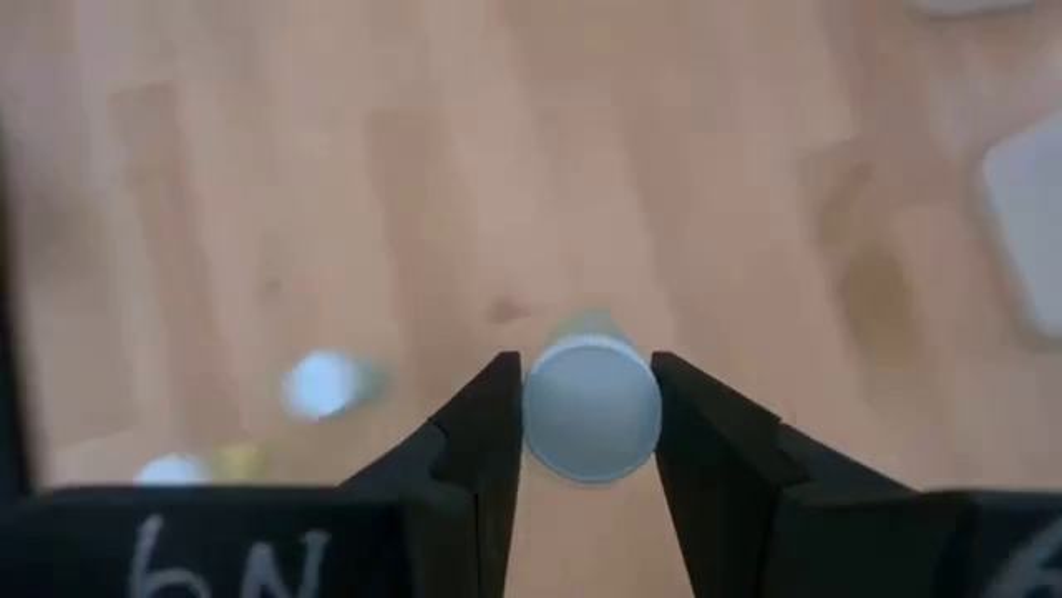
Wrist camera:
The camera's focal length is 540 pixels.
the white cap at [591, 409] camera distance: 9.4cm.
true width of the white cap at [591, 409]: 2.4cm.
